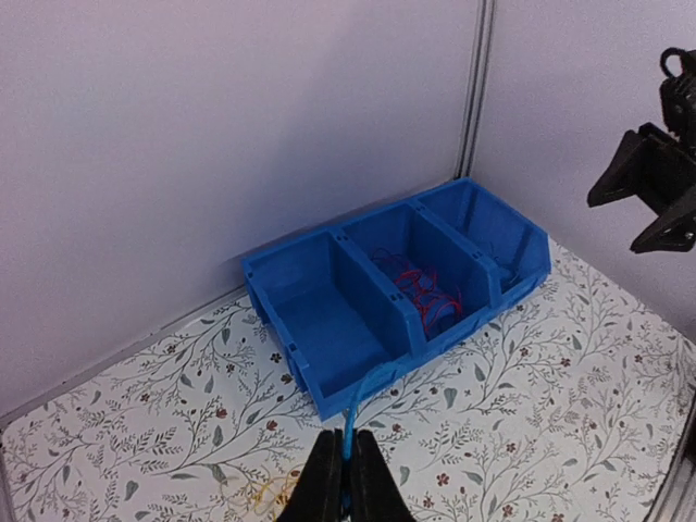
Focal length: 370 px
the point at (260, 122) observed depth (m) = 0.500
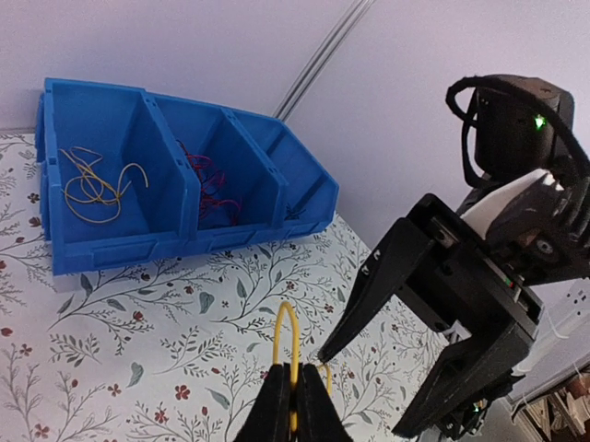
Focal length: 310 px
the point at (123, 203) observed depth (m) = 0.381
